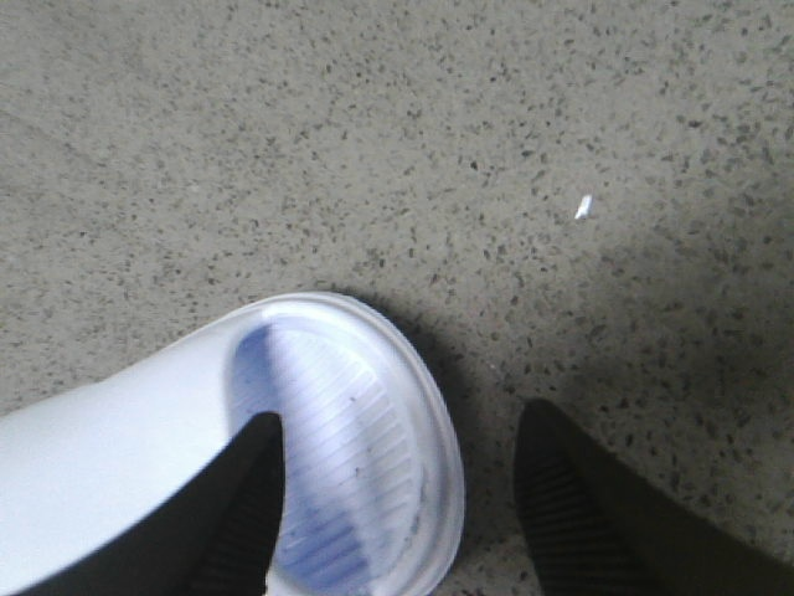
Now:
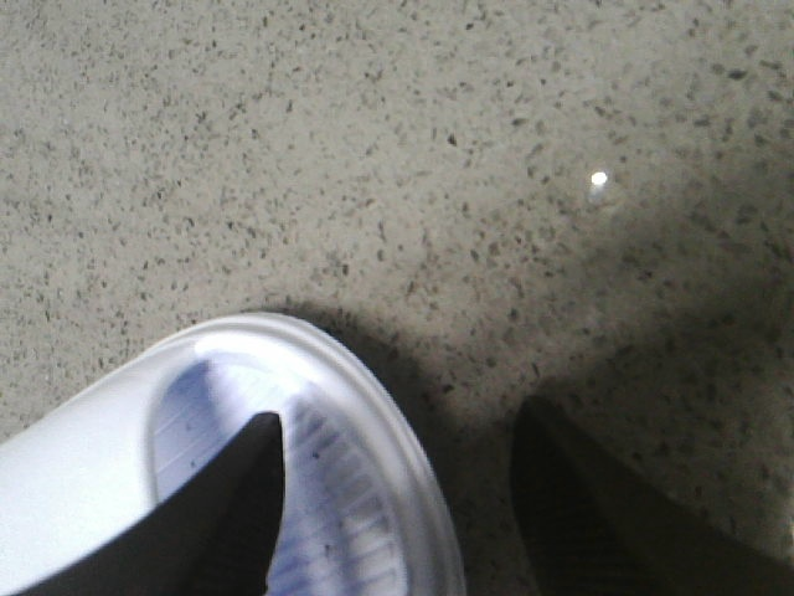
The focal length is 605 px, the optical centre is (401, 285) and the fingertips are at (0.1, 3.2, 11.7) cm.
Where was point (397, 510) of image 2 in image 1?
[416, 435]
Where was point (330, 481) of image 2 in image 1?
[363, 418]
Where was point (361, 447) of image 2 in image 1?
[391, 390]
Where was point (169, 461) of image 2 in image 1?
[236, 404]
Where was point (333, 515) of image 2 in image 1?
[363, 445]
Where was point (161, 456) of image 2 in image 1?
[232, 394]
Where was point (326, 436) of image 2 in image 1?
[362, 383]
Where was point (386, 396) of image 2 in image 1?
[415, 353]
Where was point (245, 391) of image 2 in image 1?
[298, 350]
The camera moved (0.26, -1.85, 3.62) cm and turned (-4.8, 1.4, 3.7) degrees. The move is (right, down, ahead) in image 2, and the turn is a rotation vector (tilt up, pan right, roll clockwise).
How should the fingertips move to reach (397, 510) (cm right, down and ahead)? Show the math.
Match in image 1: (416, 435)
Lens distortion: small
With the camera's turn undone = (416, 435) rotated by (4.8, -1.4, -3.7) degrees = (409, 381)
Shift in y = 381 − 510 = -129 px
Pixels from centre = 381 − 285 = 96 px
Depth = (focal length × move down − pixels from centre × move ahead) / shift = (605 × (-1.85) − 96 × 3.62) / (-129) = (-1119.25 − 347.52) / (-129) = -1466.77 / (-129) = 11.4 cm
Right of the camera = (x − centre x) × depth / focal length = (397 − 401) × 11.4 / 605 = -0.1 cm
Down from the camera = (y − centre y) × depth / focal length = (510 − 285) × 11.4 / 605 = 4.2 cm
From the fingertips = (right, down, depth) − fingertips = (-0.1, 4.2, 11.4) − (0.1, 3.2, 11.7) = (-0.2, 1.0, -0.3) cm
Between the fingers? yes
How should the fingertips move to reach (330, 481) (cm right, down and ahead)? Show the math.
Match in image 1: (363, 418)
Lens distortion: small
With the camera's turn undone = (363, 418) rotated by (4.8, -1.4, -3.7) degrees = (356, 369)
Shift in y = 369 − 481 = -112 px
Pixels from centre = 369 − 285 = 84 px
Depth = (focal length × move down − pixels from centre × move ahead) / shift = (605 × (-1.85) − 84 × 3.62) / (-112) = (-1119.25 − 304.08) / (-112) = -1423.33 / (-112) = 12.7 cm
Right of the camera = (x − centre x) × depth / focal length = (330 − 401) × 12.7 / 605 = -1.5 cm
Down from the camera = (y − centre y) × depth / focal length = (481 − 285) × 12.7 / 605 = 4.1 cm
From the fingertips = (right, down, depth) − fingertips = (-1.5, 4.1, 12.7) − (0.1, 3.2, 11.7) = (-1.6, 0.9, 1.0) cm
Between the fingers? maybe
